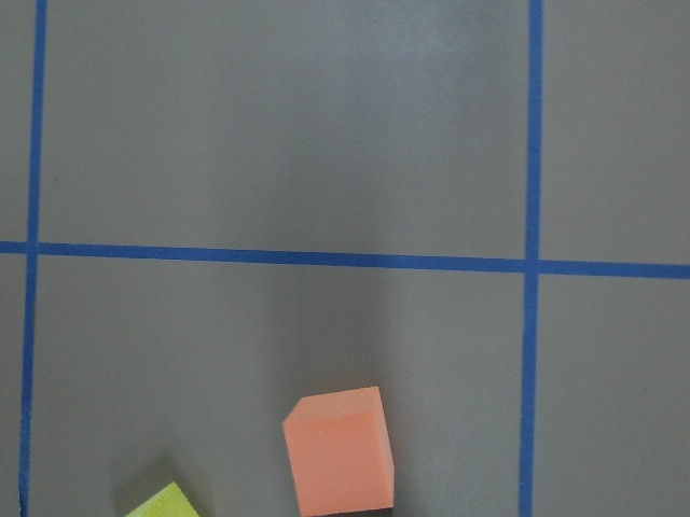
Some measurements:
pixel (92, 227) distance to camera: 40.5 cm
pixel (217, 43) observed depth: 39.3 cm
pixel (370, 403) depth estimate: 33.7 cm
camera depth of pixel (645, 374): 35.7 cm
